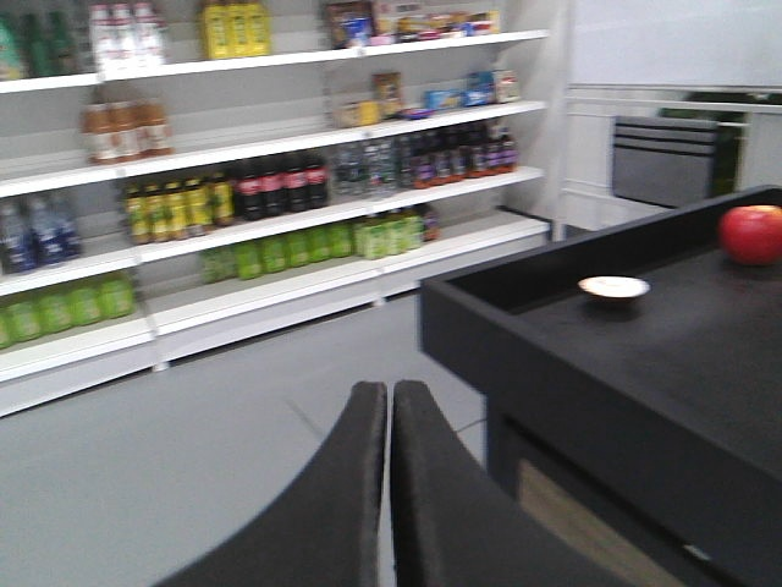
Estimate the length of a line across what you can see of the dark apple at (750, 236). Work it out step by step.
Real size ≈ 8.7 cm
Opposite edges: (750, 206), (750, 264)
Size in pixels = 264 - 206 = 58 px
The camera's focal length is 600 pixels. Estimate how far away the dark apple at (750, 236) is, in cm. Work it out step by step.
Distance = focal length × real size / size in pixels = 600 × 8.7 / 58 = 90.0 cm
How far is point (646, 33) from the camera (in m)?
2.073
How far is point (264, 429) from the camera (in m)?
1.804
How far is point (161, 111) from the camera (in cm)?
220.2
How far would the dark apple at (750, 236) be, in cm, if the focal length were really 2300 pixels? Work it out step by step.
Distance = focal length × real size / size in pixels = 2300 × 8.7 / 58 = 345.0 cm
